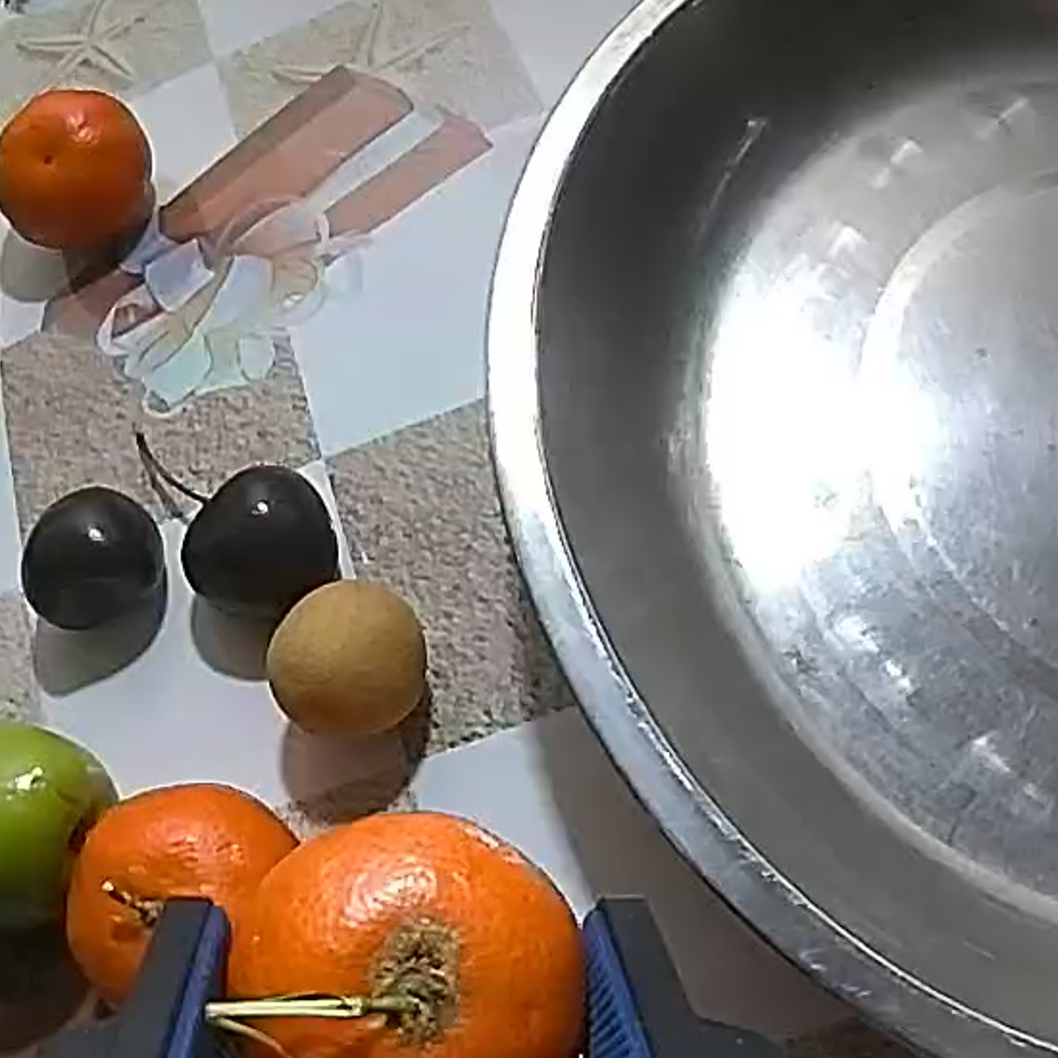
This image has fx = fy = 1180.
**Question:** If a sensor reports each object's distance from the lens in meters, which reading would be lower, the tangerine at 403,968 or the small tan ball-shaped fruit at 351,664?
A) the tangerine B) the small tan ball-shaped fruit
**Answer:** A)

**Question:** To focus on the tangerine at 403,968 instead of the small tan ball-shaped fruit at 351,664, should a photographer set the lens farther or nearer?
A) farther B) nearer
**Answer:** B)

